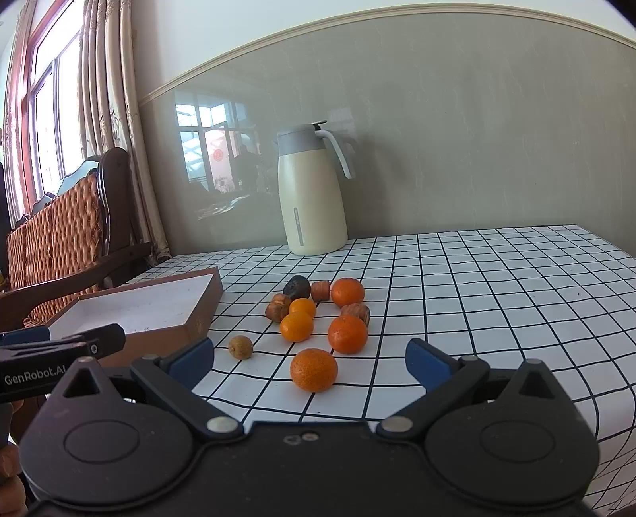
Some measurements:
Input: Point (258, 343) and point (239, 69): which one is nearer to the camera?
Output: Point (258, 343)
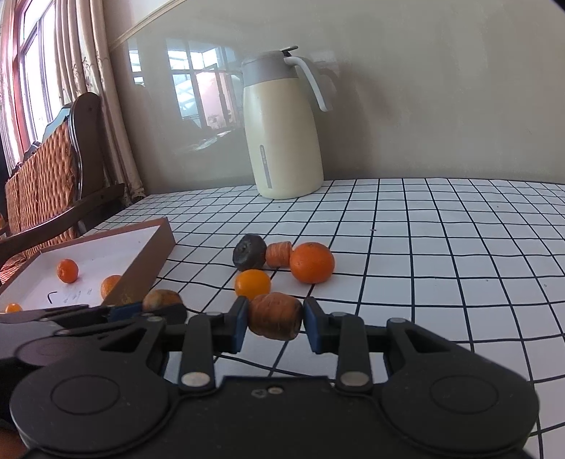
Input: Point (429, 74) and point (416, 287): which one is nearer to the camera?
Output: Point (416, 287)
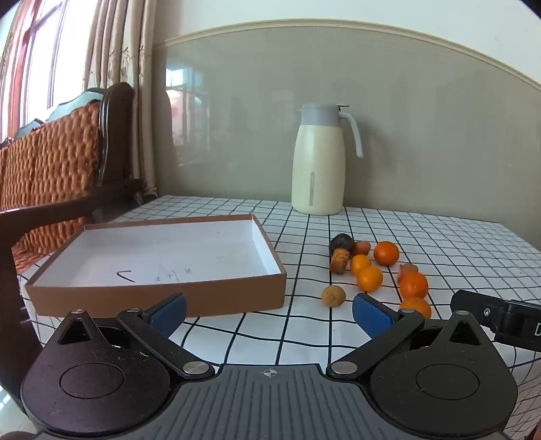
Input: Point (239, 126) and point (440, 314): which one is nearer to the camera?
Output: Point (440, 314)
